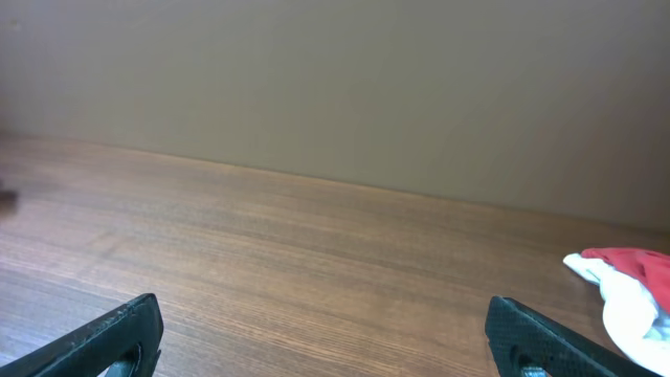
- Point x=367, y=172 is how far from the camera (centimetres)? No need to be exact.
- Point x=367, y=172 sits about 64 centimetres away.
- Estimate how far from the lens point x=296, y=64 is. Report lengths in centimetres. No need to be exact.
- It's roughly 58 centimetres from the lens.
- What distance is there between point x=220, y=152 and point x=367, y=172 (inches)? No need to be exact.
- Approximately 12 inches.
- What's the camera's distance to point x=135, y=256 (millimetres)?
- About 417 millimetres from the camera.
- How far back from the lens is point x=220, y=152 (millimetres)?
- Approximately 703 millimetres.
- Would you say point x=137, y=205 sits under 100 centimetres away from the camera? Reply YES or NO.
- YES
